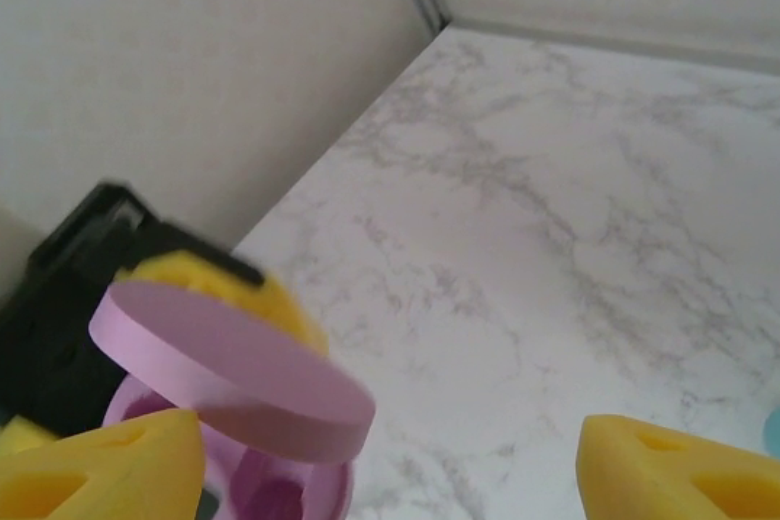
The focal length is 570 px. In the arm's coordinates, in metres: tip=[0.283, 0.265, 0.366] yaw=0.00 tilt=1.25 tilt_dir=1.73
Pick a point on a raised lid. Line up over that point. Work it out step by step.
Raised lid: at (228, 368)
Spot straight below the gripper: below the picture
Gap right in the picture ≈ -0.022 m
Gap up in the picture ≈ 0.009 m
Picture right, in the arm's axes = (cos(yaw), sin(yaw)) = (cos(0.00), sin(0.00)) = (1.000, 0.000)
Picture up, in the arm's axes = (-sin(yaw), cos(yaw)) = (0.000, 1.000)
Move = gap right × picture right + gap up × picture up = -0.022 × (1.000, 0.000) + 0.009 × (0.000, 1.000) = (-0.022, 0.009) m
New position = tip + move = (0.283, 0.265) + (-0.022, 0.009) = (0.261, 0.274) m
Length of the move = √((-0.022)² + 0.009²) = 0.024 m
Lined up already (within 0.02 m)? 0.024 ≥ 0.02, so no
